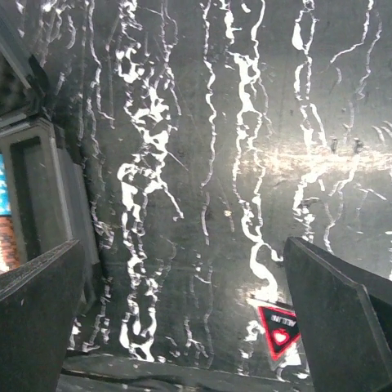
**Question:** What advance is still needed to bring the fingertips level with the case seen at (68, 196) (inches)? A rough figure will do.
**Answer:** 6 inches or so.

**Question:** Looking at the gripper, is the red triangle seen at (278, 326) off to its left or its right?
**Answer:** The answer is right.

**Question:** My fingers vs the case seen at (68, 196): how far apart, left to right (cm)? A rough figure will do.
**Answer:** Roughly 12 centimeters to the left for the case seen at (68, 196).

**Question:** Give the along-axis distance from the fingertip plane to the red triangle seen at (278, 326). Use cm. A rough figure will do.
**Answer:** 4 centimeters ahead.

